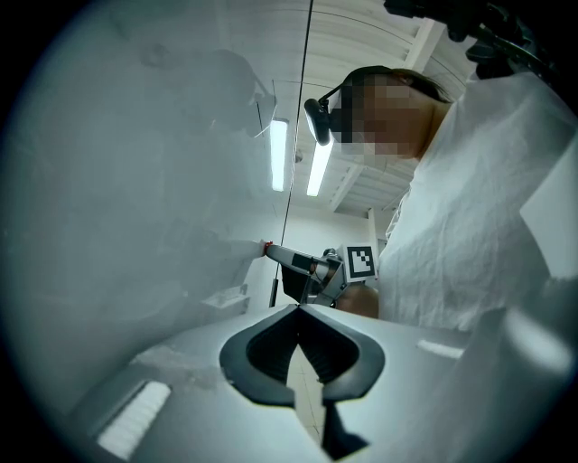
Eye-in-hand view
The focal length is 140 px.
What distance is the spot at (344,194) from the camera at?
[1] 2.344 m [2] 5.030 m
1
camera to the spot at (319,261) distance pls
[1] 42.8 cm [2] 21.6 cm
2
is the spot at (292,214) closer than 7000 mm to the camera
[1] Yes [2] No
1
